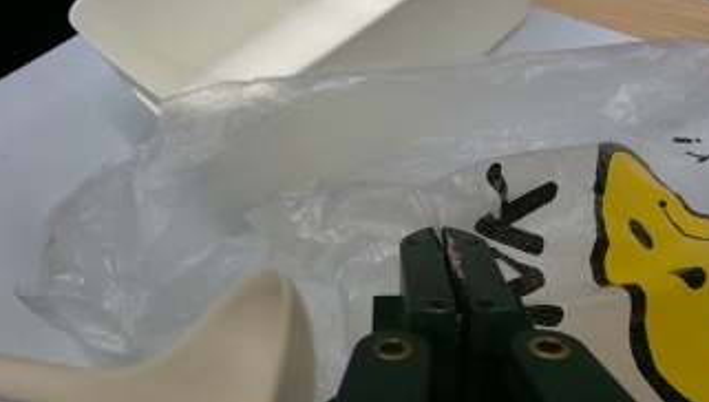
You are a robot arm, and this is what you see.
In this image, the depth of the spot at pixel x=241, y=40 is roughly 42.0 cm.
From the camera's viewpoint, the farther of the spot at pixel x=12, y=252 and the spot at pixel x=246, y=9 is the spot at pixel x=246, y=9.
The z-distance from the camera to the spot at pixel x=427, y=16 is 26.7 cm.
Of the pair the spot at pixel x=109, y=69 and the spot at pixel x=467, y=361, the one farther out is the spot at pixel x=109, y=69.
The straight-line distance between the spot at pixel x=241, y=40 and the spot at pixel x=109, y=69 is 13.5 cm.
